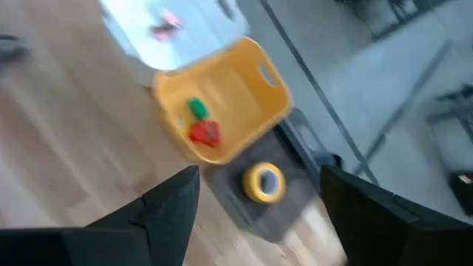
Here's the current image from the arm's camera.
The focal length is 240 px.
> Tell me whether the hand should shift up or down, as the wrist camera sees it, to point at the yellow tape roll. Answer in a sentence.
Judging by the wrist camera, the tool tip reaches alignment with the yellow tape roll by moving down.
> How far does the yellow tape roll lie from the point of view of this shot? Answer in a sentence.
Looking through the camera, the yellow tape roll is about 38 cm away.
